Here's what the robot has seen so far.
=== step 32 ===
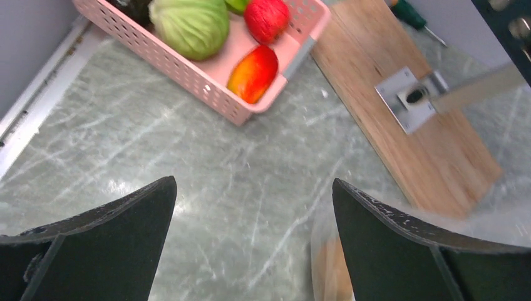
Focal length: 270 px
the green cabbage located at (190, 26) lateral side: Left
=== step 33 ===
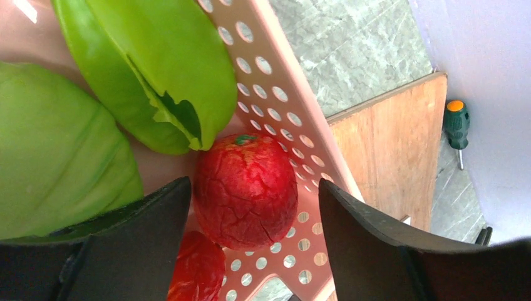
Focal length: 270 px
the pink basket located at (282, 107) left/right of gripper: Right
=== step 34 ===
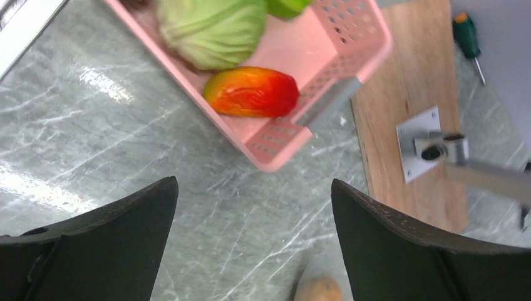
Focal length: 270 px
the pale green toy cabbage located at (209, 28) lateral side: Left
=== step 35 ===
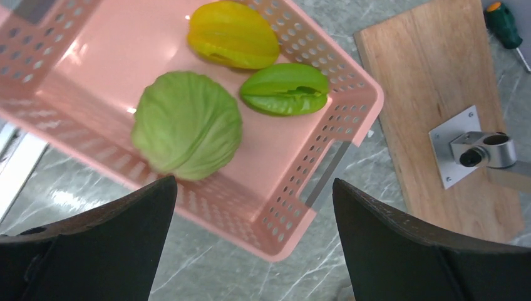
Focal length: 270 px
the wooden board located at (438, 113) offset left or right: 26.2 centimeters right
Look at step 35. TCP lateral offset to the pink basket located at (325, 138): 7.7 centimeters right
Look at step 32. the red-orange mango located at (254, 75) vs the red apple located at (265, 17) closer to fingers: The red-orange mango
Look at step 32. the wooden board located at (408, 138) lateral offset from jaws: 24.9 centimeters right
